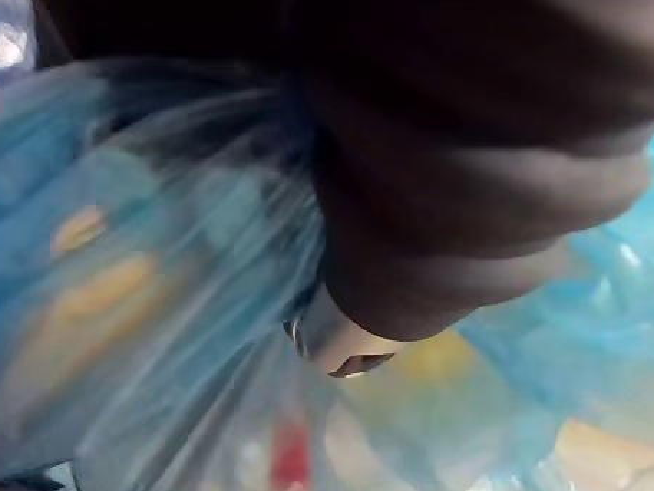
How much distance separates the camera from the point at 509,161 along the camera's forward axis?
7.9 cm

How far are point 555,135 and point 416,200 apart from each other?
0.03 m

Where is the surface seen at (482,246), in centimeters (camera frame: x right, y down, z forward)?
(3.3, 0.0, 9.3)

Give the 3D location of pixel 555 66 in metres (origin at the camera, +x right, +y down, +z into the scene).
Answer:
(0.034, -0.026, 0.067)

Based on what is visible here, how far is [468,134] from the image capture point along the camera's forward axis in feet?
0.26

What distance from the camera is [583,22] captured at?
64 mm

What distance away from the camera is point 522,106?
7.3 centimetres

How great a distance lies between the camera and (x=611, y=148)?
0.264 ft

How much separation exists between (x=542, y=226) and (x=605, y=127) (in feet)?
0.07

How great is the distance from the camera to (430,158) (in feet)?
0.27

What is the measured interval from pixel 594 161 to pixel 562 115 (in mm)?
15

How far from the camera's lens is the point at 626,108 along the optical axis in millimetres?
73

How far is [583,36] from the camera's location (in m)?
0.07

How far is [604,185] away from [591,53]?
0.03 m

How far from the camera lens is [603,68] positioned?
6.7 cm

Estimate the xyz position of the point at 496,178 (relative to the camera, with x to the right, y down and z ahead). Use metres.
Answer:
(0.031, -0.012, 0.080)
